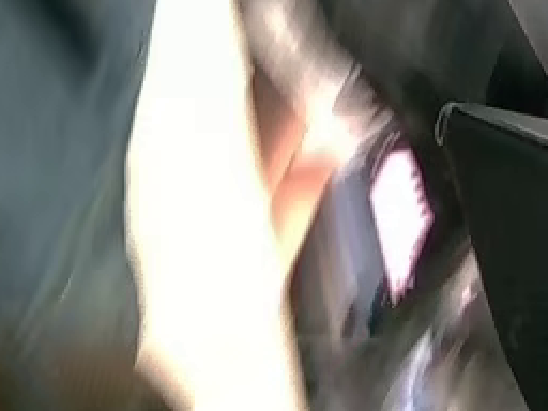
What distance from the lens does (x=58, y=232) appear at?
274mm

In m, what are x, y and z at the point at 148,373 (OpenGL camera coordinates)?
(-0.047, -0.062, -0.319)

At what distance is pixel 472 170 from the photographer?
0.102 metres

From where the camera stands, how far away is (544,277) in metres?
0.087

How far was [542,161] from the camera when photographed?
0.286ft

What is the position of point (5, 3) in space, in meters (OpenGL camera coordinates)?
(-0.088, 0.066, -0.262)

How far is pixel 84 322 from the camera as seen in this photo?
281 mm

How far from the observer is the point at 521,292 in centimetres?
9.2

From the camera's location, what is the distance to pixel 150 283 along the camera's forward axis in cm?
33.1

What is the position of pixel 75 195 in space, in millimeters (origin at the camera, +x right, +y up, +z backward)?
(-69, 3, -288)

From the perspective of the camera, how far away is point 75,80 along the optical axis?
0.985ft

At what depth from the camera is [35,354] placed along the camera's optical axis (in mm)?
250
